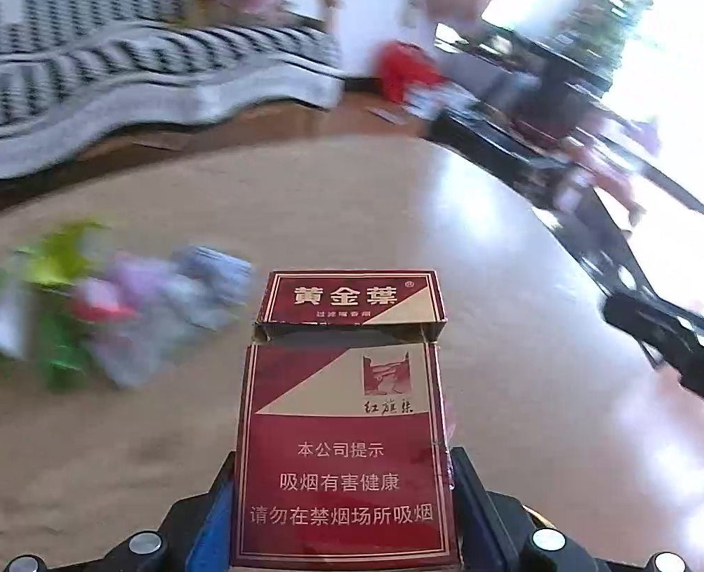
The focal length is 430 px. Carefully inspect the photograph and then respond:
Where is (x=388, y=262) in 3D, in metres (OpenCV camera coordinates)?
(0.036, -0.023, 0.427)

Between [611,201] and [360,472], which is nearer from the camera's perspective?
[360,472]

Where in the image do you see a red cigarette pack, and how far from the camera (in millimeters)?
[341,430], 104 millimeters

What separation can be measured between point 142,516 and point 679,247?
9.285 feet

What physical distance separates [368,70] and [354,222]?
2.17m

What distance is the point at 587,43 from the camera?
201.1cm

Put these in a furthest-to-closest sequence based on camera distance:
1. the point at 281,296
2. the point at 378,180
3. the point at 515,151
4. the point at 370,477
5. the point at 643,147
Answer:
the point at 643,147, the point at 515,151, the point at 378,180, the point at 281,296, the point at 370,477

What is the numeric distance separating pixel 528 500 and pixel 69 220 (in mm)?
515

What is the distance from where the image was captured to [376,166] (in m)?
0.59

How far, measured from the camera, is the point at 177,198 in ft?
1.50

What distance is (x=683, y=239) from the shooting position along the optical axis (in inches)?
85.85

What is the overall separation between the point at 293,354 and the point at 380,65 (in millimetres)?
2551

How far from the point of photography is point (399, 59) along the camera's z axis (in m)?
2.21

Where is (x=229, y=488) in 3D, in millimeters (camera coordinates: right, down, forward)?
(-30, 48, 92)

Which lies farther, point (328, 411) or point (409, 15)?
point (409, 15)

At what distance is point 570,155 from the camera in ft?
5.06

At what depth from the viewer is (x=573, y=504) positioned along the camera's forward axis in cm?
26.0

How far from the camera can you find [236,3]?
1089mm
